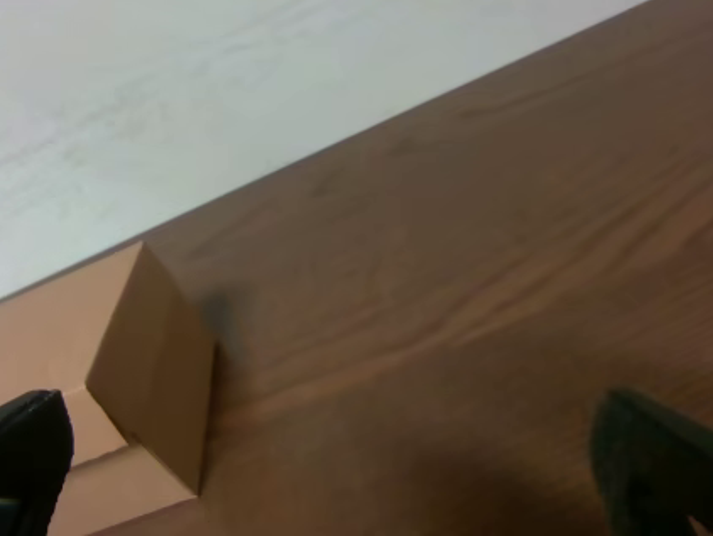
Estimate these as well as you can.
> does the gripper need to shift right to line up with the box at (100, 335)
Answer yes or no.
no
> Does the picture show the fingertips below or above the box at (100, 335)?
below
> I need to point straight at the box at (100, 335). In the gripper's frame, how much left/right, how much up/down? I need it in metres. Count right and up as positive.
-0.119, -0.098
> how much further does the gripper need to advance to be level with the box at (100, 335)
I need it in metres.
0.164
